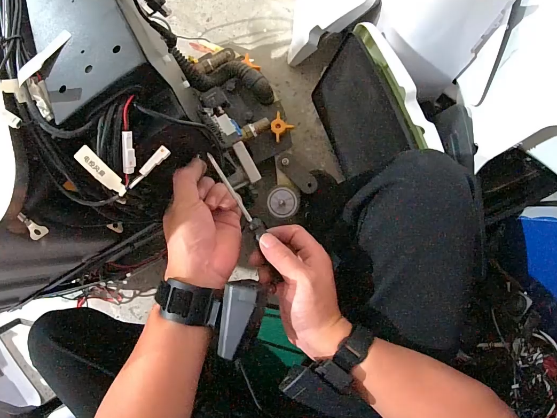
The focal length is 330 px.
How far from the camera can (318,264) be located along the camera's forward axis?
1.001 ft

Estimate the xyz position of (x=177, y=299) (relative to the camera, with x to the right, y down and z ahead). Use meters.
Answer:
(-0.084, 0.077, 0.262)

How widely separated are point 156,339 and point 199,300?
0.052 meters

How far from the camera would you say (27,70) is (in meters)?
0.179

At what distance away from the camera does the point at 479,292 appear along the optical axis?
0.521 metres

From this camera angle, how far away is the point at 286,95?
80.8cm

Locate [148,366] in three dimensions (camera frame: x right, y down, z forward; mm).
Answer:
(-107, 136, 242)

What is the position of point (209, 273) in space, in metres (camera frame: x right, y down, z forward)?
(-0.059, 0.056, 0.280)

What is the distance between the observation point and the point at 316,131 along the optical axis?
794 millimetres

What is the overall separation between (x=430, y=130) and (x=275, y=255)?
34.7 cm

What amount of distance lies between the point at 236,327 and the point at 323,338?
0.261 feet

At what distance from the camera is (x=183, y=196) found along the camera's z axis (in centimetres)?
28.5

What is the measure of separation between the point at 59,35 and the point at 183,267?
22.3cm

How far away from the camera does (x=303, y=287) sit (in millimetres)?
278

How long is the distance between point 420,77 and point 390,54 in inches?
3.48

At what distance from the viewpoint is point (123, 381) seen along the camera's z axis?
24.1 cm

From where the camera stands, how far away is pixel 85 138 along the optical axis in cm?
20.3
